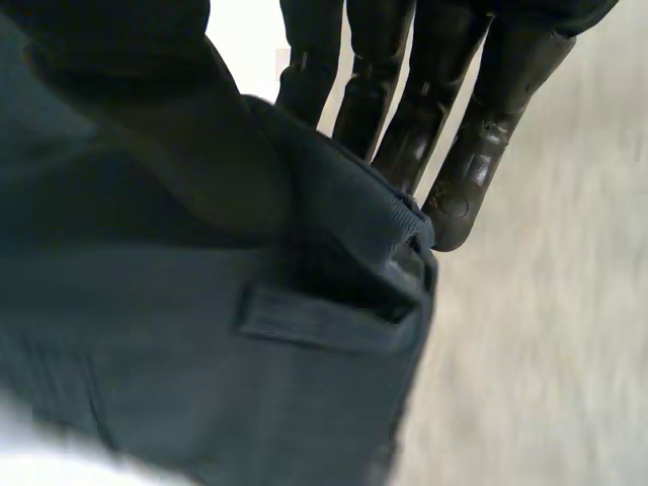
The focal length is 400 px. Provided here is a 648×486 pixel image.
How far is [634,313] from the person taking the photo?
18.44 inches

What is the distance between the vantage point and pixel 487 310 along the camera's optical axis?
0.53 meters

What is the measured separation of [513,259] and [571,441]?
0.748 ft

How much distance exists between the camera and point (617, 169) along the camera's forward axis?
1.626ft

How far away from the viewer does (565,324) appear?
49.5 cm

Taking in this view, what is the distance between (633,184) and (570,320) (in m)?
0.18

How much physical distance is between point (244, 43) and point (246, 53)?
0.044 ft

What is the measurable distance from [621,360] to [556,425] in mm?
109

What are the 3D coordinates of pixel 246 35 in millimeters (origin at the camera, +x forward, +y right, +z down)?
(534, -99, -274)

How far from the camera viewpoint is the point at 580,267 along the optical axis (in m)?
0.50

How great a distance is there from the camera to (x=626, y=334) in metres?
0.47

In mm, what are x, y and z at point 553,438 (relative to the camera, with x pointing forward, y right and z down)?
(484, 285, 244)

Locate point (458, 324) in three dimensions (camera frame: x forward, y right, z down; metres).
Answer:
(0.547, 0.189, 0.117)

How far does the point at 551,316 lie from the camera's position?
0.50 meters

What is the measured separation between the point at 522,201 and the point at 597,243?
0.331ft

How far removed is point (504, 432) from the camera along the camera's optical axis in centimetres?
50.6

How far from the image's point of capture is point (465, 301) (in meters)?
0.55

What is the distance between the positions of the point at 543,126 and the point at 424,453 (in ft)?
1.55
